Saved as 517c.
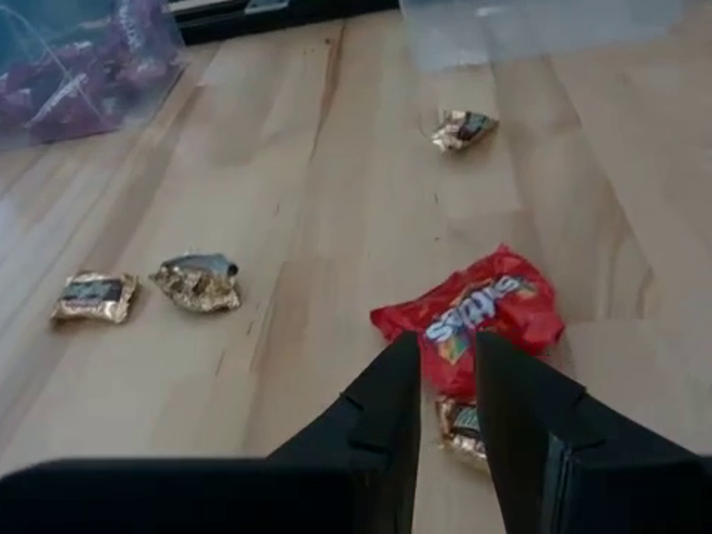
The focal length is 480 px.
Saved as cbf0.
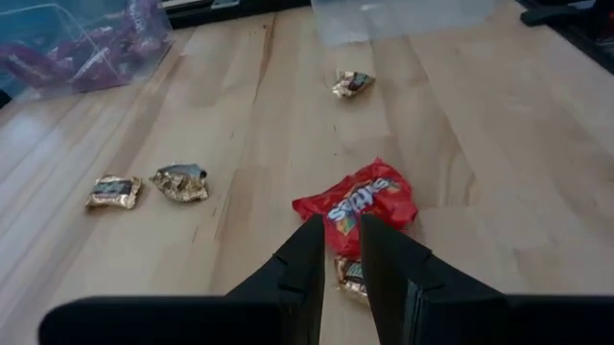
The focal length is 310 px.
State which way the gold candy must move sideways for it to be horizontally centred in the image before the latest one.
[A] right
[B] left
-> [A]
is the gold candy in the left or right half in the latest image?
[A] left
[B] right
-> [A]
